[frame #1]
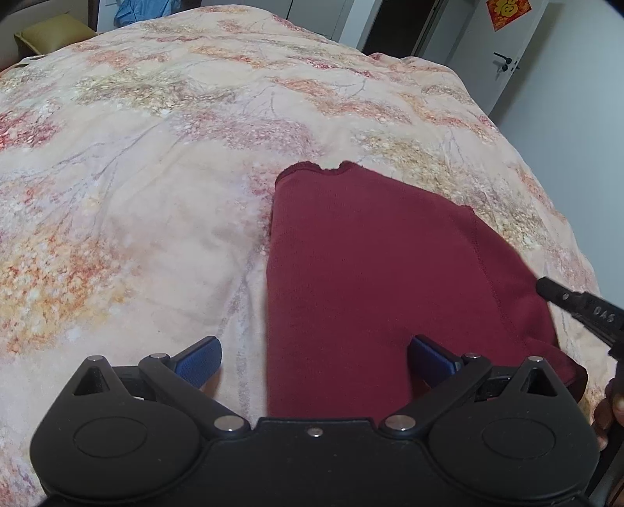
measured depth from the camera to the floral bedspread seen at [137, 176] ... 220 mm.
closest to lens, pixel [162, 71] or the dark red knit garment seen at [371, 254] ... The dark red knit garment seen at [371, 254].
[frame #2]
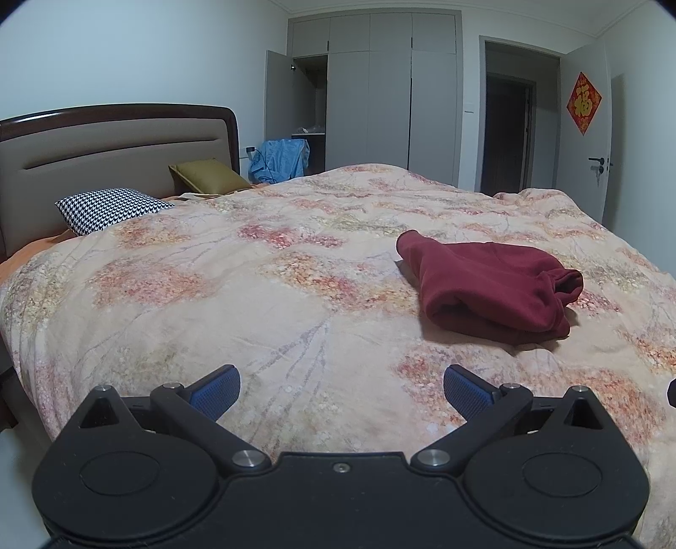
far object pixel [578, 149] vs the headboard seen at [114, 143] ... Pixel [578, 149].
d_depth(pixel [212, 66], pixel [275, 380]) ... 1556 mm.
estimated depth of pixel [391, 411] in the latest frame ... 227 mm.
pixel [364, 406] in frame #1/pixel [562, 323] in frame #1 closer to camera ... Pixel [364, 406] in frame #1.
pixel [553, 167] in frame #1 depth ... 1308 mm.
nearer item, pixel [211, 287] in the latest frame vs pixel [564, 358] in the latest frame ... Pixel [564, 358] in the latest frame.
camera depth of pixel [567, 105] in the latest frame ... 1918 mm.
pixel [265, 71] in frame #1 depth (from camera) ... 497 mm.
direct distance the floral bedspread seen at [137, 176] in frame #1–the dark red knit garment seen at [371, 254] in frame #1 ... 215 mm.
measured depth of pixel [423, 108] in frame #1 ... 588 mm.
